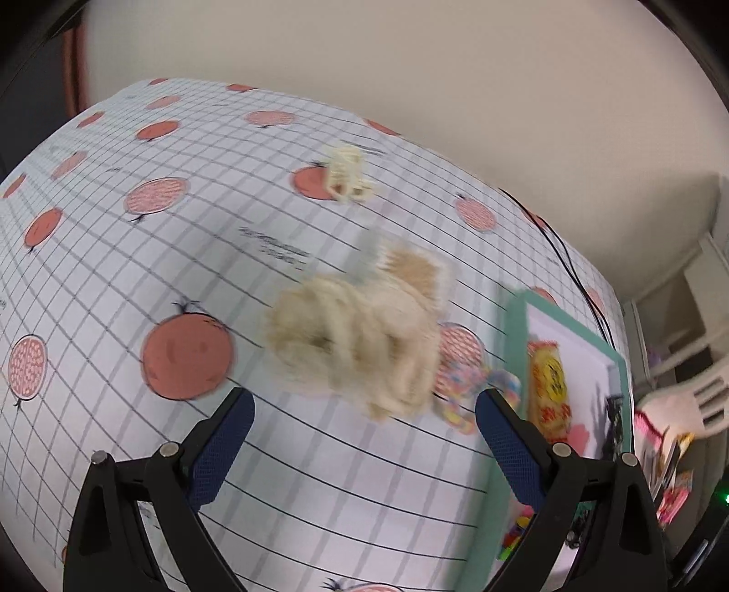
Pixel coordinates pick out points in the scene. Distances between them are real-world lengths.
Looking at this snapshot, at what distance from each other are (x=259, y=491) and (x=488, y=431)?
0.13 m

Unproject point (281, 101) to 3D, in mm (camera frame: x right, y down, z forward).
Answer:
(-139, -362, 362)

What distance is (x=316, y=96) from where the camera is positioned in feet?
1.32

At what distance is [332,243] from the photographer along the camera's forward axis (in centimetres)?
23.7

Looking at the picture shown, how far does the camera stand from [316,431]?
0.16m

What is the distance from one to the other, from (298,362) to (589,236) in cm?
57.7

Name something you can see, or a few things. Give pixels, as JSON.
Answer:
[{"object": "rainbow hair tie", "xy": [464, 375]}, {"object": "cream lace scrunchie", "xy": [360, 346]}]

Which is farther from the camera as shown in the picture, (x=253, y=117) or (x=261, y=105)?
(x=261, y=105)

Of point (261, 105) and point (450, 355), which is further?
point (261, 105)

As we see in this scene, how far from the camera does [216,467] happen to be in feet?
0.23

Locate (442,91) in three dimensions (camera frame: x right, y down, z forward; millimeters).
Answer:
(130, -364, 338)

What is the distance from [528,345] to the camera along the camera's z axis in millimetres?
205

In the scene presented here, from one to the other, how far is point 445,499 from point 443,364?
104 millimetres

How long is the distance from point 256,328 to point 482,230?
28.5cm

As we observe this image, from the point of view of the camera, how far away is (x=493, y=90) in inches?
11.93

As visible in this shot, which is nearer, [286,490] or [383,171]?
[286,490]

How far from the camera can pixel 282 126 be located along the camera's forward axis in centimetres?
31.8

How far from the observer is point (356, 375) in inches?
5.65
